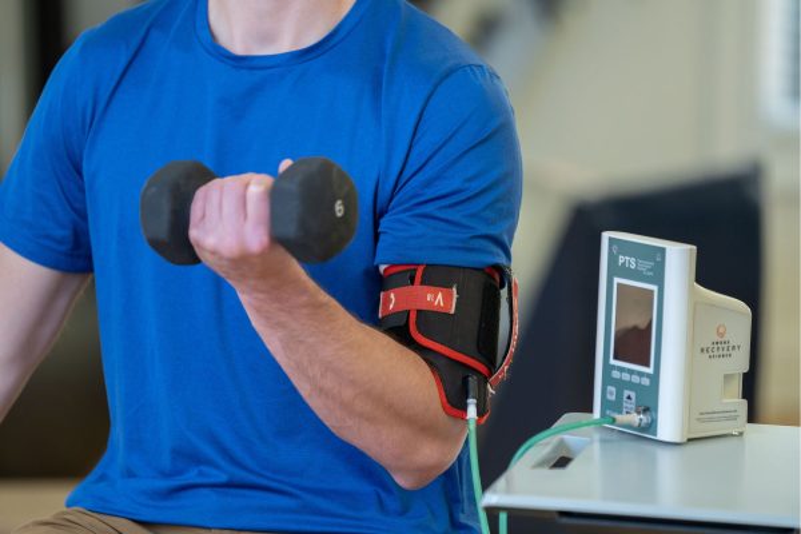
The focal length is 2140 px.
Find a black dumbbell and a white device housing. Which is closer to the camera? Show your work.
Black dumbbell: pixel (291, 208), depth ~ 188.2 cm
White device housing: pixel (676, 342), depth ~ 229.0 cm
Comparison: 188.2 < 229.0
Closer to the camera: black dumbbell
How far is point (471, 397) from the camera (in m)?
2.303
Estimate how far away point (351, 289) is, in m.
2.417
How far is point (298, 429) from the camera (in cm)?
239.8
